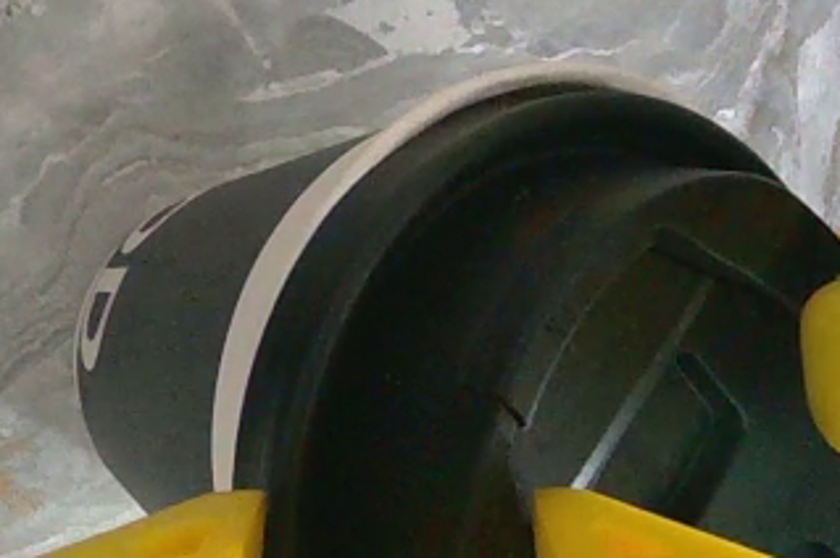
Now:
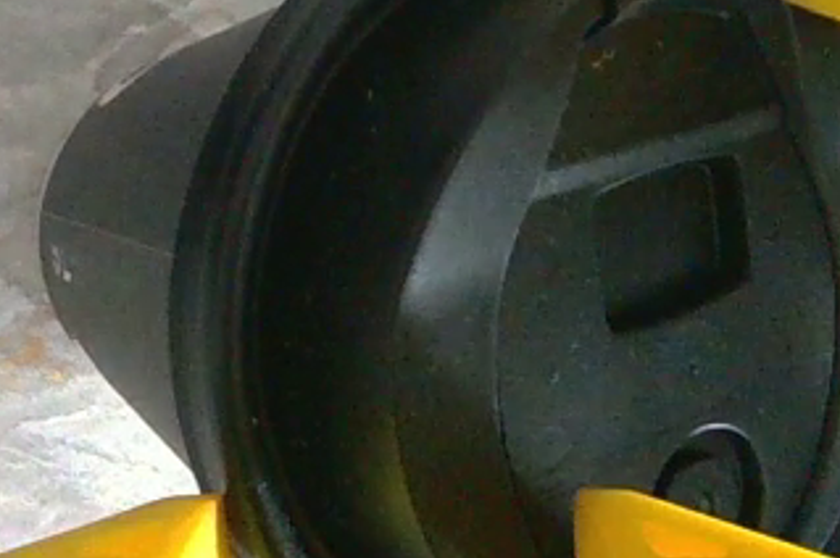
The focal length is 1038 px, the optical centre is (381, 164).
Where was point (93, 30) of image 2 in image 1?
[11, 167]
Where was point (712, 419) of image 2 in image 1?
moved
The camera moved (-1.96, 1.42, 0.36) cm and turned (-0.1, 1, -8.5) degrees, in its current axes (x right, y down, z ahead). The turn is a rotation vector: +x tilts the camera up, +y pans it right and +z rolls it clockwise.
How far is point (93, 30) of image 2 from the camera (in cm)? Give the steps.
In image 1: (11, 167)
Lens distortion: small
Corrected for the turn = (11, 167) rotated by (0.1, -1, 8.5) degrees = (-6, 109)
Parallax in x = -6 - 93 = -99 px
Pixels from centre = -6 - 381 = -387 px
Depth = (focal length × move right - pixels from centre × move ahead) / parallax = (1038 × (-1.96) - (-387) × 0.36) / (-99) = (-2034.48 - (-139.32)) / (-99) = -1895.16 / (-99) = 19.1 cm
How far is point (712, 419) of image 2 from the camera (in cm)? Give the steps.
In image 1: it moved, so can't triangulate
Estimated depth ≈ 10.6 cm
